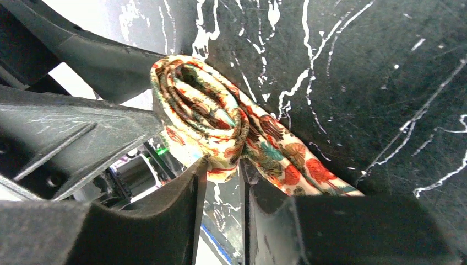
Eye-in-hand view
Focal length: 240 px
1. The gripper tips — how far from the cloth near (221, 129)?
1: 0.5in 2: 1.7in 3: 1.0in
3
